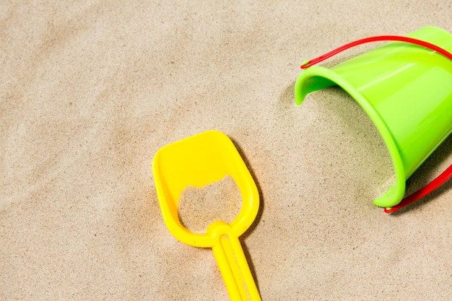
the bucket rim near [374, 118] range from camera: 0.447 metres
